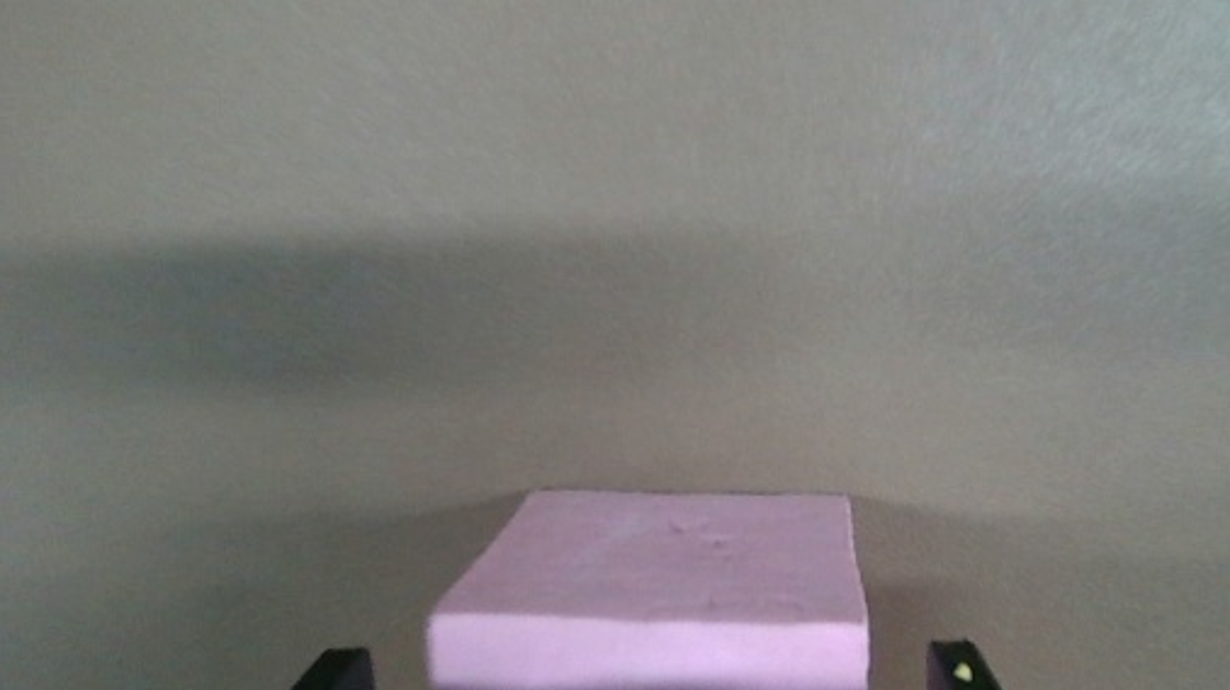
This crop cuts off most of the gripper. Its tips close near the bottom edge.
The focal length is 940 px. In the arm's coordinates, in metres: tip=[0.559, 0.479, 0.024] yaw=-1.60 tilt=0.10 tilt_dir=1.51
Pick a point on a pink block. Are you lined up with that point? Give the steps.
Pink block: at (647, 657)
Spot straight below the gripper: (653, 656)
Error right in the image: about 0.005 m
Error up in the image: about 0.016 m
Image right, in the arm's axes = (cos(yaw), sin(yaw)) = (cos(-1.60), sin(-1.60)) = (-0.029, -1.000)
Image up, in the arm's axes = (-sin(yaw), cos(yaw)) = (1.000, -0.029)
Move = error right * image right + error up * image up = 0.005 * (-0.029, -1.000) + 0.016 * (1.000, -0.029) = (0.016, -0.005) m
Target = tip + move = (0.559, 0.479) + (0.016, -0.005) = (0.575, 0.474) m
Length of the move = sqrt(0.016^2 + (-0.005)^2) = 0.017 m
Lined up (within 0.02 m)? 0.017 < 0.02, so yes
